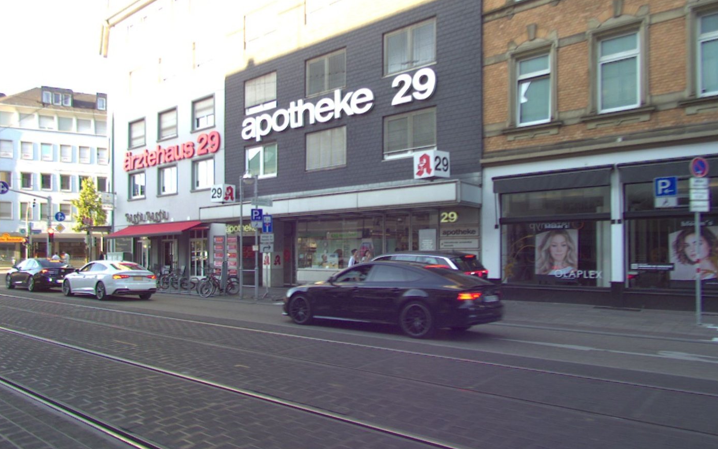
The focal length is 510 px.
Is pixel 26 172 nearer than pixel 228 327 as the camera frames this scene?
No

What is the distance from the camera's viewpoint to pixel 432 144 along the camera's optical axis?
18.0m

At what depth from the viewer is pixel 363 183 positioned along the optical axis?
1965 centimetres

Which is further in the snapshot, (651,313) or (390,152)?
(390,152)

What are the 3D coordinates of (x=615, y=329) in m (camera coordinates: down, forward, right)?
(2.16, 11.19, 5.36)

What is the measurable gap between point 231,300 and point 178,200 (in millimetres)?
11063

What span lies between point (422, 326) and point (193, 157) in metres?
20.5

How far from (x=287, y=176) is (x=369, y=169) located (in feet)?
14.3

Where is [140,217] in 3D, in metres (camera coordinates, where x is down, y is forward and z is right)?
(-0.39, 29.49, -13.04)

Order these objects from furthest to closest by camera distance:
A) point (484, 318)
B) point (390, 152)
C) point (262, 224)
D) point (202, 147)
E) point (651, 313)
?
point (202, 147)
point (390, 152)
point (262, 224)
point (651, 313)
point (484, 318)

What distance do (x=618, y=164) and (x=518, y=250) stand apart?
15.8 ft

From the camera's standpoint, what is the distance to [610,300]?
47.7 ft

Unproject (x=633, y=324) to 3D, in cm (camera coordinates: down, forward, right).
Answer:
(215, 1175, 599)

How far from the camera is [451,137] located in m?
17.6

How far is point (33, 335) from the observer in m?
8.68

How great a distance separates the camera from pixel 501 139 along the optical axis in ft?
54.6

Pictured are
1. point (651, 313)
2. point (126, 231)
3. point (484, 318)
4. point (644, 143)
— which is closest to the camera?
point (484, 318)

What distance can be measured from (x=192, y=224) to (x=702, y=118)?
20891 millimetres

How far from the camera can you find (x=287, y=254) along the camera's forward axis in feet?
82.0

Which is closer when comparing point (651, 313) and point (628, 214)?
point (651, 313)

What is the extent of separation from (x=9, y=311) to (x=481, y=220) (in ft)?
45.6

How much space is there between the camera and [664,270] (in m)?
14.1

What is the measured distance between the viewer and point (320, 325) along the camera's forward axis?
10.7m
